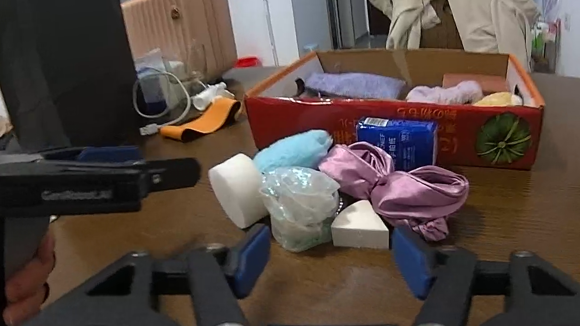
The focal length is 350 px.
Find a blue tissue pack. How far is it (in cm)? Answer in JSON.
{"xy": [398, 141], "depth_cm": 31.7}
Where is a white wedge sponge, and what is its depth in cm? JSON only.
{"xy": [359, 229], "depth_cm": 25.5}
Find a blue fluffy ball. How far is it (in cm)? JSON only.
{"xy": [294, 150], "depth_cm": 30.4}
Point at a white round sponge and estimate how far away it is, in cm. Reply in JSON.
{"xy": [239, 190], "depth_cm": 26.9}
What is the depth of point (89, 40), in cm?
43.1
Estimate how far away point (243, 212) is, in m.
0.27
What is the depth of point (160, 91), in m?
0.60
